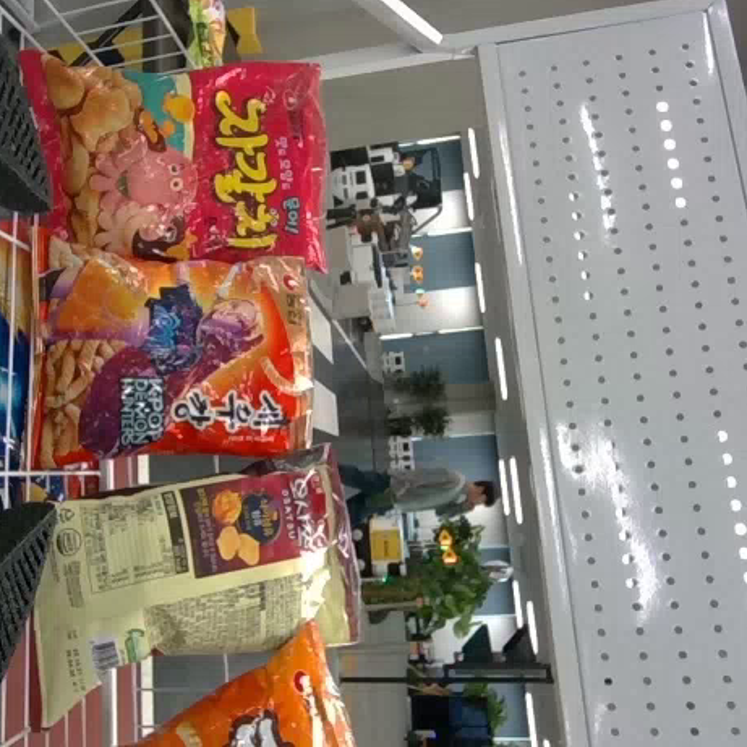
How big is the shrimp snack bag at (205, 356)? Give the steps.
Actual size ≈ 19.3 cm
Opposite edges: (42, 352), (309, 360)
Apparent size = √((309 - 42)² + (360 - 352)²) = 267 px
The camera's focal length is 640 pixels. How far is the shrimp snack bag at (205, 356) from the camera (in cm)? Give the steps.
Depth = focal length × actual size / apparent size = 640 × 19.3 / 267 = 46.3 cm
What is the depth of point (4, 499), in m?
0.46
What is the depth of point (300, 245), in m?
0.53
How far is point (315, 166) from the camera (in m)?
0.53
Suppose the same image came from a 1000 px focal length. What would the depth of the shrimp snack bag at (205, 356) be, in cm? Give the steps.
Depth = focal length × actual size / apparent size = 1000 × 19.3 / 267 = 72.3 cm
